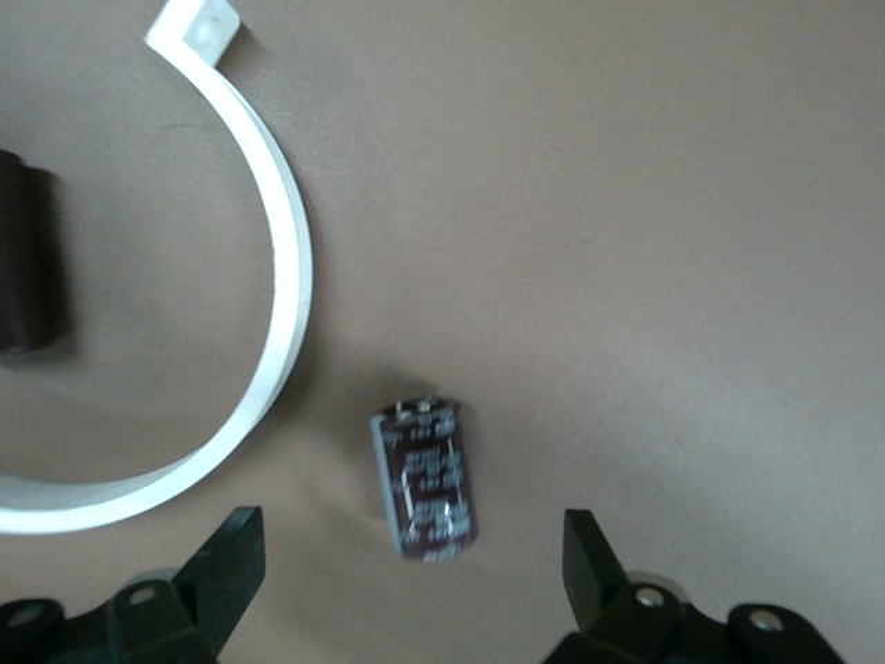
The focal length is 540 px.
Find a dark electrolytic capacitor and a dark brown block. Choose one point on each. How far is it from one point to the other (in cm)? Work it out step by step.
Dark electrolytic capacitor: at (426, 477), depth ≈ 16.9 cm
Dark brown block: at (28, 264), depth ≈ 17.0 cm
Gap in the image plane ≈ 14.4 cm
Depth gap = 17.0 − 16.9 = 0.1 cm
Total distance = √(gap in the image plane² + depth gap²) = √(14.4² + 0.1²) = 14.4 cm
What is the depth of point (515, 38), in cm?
18.2
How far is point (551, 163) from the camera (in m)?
0.188
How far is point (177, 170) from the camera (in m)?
0.179
